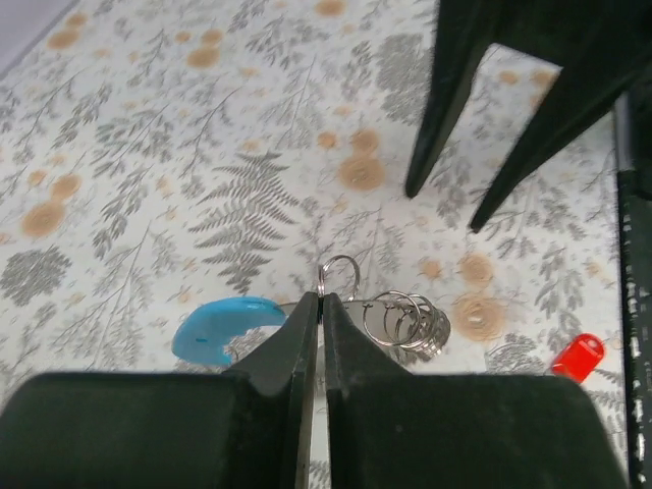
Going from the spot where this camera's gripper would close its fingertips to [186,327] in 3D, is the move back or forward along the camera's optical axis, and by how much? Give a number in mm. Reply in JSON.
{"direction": "forward", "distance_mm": 22}

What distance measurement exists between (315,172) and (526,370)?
0.251m

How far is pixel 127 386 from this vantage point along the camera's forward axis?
0.110ft

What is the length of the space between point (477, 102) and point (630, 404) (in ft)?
1.025

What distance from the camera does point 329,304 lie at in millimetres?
128

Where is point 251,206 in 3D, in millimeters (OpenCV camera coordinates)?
(-73, -41, 376)

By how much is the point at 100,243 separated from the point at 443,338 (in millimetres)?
314

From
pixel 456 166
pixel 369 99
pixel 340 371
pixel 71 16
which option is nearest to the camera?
pixel 340 371

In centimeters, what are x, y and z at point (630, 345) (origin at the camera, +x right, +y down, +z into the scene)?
(23.0, 7.3, 29.8)

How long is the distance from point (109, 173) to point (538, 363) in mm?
430

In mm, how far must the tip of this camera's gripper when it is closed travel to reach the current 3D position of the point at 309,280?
188

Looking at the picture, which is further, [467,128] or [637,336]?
[467,128]

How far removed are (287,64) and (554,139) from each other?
16.02 inches

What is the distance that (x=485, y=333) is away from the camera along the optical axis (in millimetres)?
309

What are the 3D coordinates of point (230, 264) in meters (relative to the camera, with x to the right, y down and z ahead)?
(-0.086, 0.013, 0.348)

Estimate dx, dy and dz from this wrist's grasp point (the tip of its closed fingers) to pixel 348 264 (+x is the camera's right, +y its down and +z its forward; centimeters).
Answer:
(2.1, -0.6, 19.3)

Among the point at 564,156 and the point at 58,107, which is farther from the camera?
the point at 58,107

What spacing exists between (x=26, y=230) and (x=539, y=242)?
1.556 ft

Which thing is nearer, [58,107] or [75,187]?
[75,187]

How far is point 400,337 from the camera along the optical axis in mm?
306

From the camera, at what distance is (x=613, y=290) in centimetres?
32.0

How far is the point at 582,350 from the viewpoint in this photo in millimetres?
295

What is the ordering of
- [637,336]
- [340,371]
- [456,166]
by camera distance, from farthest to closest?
[456,166], [637,336], [340,371]

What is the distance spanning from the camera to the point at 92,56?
0.496 metres

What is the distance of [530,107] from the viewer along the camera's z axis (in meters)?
0.419

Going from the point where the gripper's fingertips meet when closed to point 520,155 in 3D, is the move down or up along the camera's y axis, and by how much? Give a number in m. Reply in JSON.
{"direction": "up", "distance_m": 0.050}

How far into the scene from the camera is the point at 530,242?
0.344m
